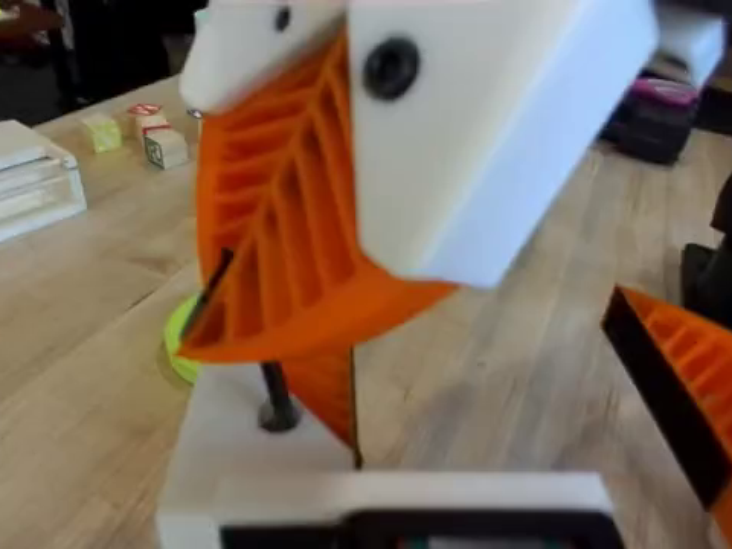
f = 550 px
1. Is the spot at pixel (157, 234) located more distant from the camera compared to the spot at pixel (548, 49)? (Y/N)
Y
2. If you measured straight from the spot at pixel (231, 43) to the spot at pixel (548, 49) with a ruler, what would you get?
The 3D distance between the spot at pixel (231, 43) and the spot at pixel (548, 49) comes to 9.1 cm.
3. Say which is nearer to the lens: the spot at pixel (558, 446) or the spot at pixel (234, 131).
For the spot at pixel (558, 446) versus the spot at pixel (234, 131), closer to the camera is the spot at pixel (234, 131).
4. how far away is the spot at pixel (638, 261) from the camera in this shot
From where the picture was taken, the spot at pixel (638, 261) is about 53.6 cm away.
